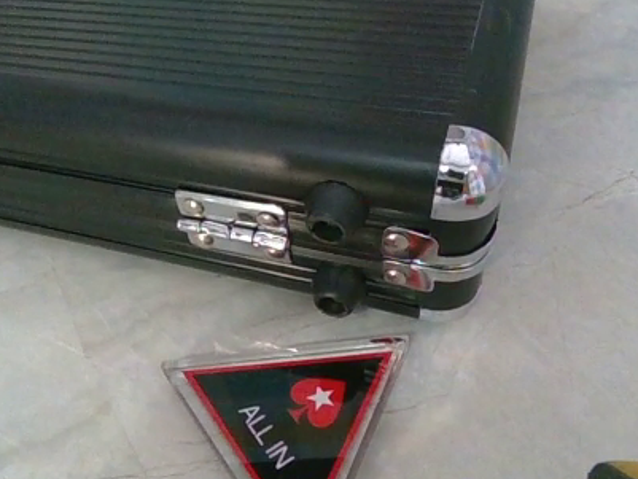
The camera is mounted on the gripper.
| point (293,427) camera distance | 16.1 cm |
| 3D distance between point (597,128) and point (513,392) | 11.8 cm |
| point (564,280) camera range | 19.8 cm |
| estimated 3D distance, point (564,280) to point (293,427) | 9.6 cm |
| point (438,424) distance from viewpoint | 16.9 cm |
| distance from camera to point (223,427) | 16.2 cm |
